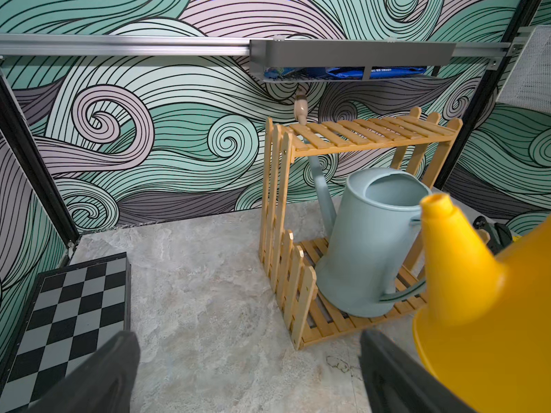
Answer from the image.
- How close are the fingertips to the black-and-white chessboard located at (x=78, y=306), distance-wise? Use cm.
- Estimated at 42.2 cm.
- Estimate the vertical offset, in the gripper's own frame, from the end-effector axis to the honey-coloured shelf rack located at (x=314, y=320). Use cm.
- You'd move 25.1 cm down.
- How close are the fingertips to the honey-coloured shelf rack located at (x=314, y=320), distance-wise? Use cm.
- Estimated at 34.9 cm.
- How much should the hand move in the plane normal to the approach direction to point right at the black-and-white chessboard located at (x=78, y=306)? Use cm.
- You'd move 28.5 cm left and 22.2 cm down.
